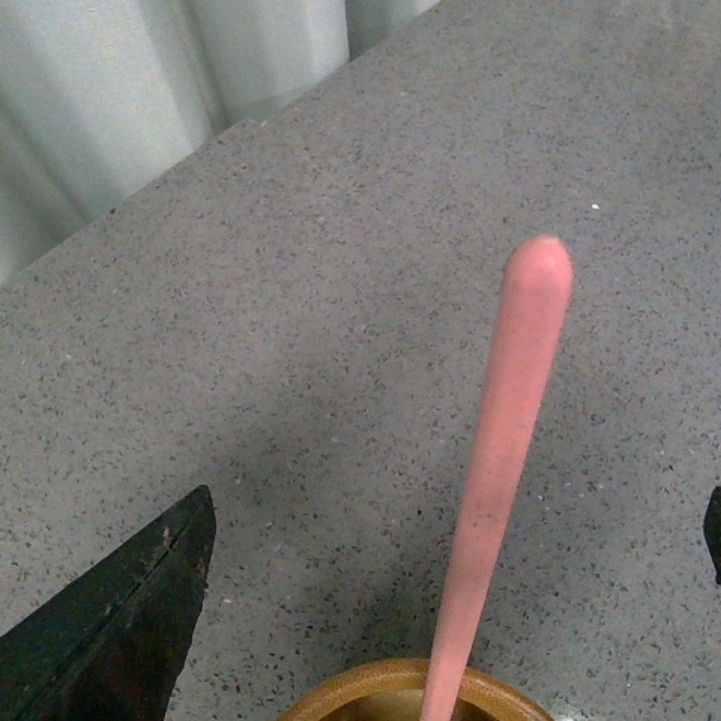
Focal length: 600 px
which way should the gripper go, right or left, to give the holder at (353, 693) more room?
right
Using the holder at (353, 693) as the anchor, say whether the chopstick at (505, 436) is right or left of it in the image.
right
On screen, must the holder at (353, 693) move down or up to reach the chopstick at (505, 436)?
up
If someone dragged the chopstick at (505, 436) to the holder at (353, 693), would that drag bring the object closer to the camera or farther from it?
farther
